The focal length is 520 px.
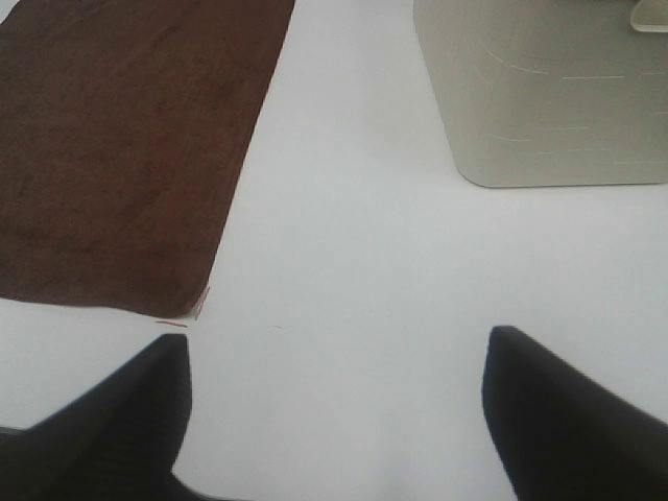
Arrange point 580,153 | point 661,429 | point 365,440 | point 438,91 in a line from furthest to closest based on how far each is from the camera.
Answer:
point 438,91
point 580,153
point 365,440
point 661,429

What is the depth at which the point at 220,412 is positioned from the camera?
344 millimetres

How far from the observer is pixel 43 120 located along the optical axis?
499 millimetres

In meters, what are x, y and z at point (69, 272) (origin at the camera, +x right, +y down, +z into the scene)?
(-0.202, 0.031, 0.403)

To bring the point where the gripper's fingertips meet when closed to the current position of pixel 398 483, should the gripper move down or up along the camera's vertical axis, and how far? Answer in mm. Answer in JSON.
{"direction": "down", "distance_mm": 122}

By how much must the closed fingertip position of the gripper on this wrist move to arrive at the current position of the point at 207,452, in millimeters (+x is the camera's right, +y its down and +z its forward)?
(-80, 106, 209)

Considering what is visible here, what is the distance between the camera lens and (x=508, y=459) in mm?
108

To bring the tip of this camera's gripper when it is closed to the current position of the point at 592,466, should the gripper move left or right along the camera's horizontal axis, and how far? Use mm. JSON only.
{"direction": "right", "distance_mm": 37}

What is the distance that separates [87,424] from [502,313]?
355 mm

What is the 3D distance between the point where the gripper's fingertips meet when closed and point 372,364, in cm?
25.5

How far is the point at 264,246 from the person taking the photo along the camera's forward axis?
42.4 cm

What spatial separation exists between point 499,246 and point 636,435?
0.37 meters

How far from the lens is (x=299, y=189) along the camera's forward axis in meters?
0.46

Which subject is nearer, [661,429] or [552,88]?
[661,429]

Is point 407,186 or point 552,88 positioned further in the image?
point 407,186

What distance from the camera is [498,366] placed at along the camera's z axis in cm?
11.1

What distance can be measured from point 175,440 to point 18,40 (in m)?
0.61

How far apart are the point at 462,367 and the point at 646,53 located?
0.24 m

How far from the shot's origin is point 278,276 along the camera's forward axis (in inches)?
16.08

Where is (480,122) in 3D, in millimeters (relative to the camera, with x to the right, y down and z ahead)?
(115, -86, 410)

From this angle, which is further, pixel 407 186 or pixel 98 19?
pixel 98 19

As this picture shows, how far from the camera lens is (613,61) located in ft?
1.12

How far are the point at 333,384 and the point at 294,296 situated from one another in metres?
0.07

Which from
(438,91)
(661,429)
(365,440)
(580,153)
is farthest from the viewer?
(438,91)

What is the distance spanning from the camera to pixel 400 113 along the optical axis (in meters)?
0.53

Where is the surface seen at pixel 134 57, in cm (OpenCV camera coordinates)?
(-21.3, -18.6, 56.1)

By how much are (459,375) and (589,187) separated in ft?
0.74
